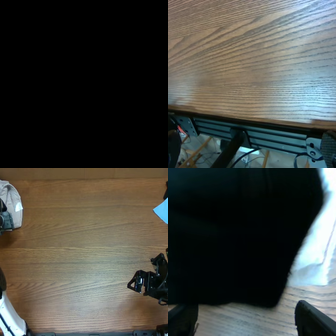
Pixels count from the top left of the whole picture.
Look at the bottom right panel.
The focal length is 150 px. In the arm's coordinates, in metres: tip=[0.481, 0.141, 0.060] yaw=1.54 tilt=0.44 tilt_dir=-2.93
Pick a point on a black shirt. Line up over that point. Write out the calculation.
Black shirt: at (201, 233)
Spot straight below the gripper: (253, 282)
Offset right in the picture ≈ -0.057 m
Offset up in the picture ≈ 0.051 m
Picture right, in the arm's axes = (cos(yaw), sin(yaw)) = (cos(1.54), sin(1.54)) = (0.031, 1.000)
Picture up, in the arm's axes = (-sin(yaw), cos(yaw)) = (-1.000, 0.031)
Move = offset right × picture right + offset up × picture up = -0.057 × (0.031, 1.000) + 0.051 × (-1.000, 0.031) = (-0.053, -0.055) m
New position = tip + move = (0.481, 0.141) + (-0.053, -0.055) = (0.428, 0.086) m
Length of the move = √((-0.053)² + (-0.055)²) = 0.076 m
Lined up before moving (within 0.02 m)? 0.076 ≥ 0.02, so no
